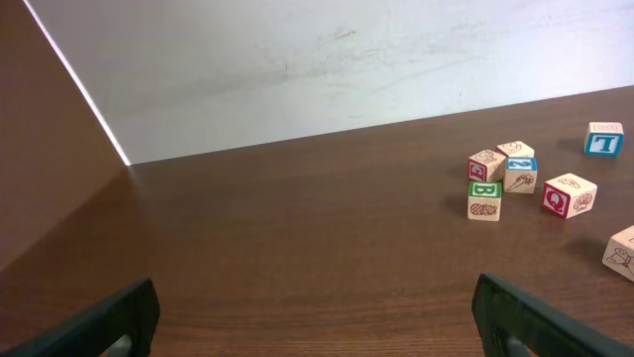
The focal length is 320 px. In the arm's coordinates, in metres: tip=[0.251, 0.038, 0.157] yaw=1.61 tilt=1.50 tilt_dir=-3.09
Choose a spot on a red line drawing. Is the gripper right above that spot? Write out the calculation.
Red line drawing: pixel (480, 209)
Where the gripper would land: below the image
Gap right in the image ≈ 0.142 m
Gap up in the image ≈ 0.210 m
Image right, in the arm's axes = (cos(yaw), sin(yaw)) = (cos(1.61), sin(1.61)) = (-0.039, 0.999)
Image up, in the arm's axes = (-sin(yaw), cos(yaw)) = (-0.999, -0.039)
Move = gap right * image right + gap up * image up = 0.142 * (-0.039, 0.999) + 0.210 * (-0.999, -0.039) = (-0.215, 0.134) m
New position = tip + move = (0.251, 0.038) + (-0.215, 0.134) = (0.036, 0.172) m
Distance to move = sqrt((-0.215)^2 + 0.134^2) = 0.253 m
Lined up (within 0.02 m)? 0.253 >= 0.02, so no
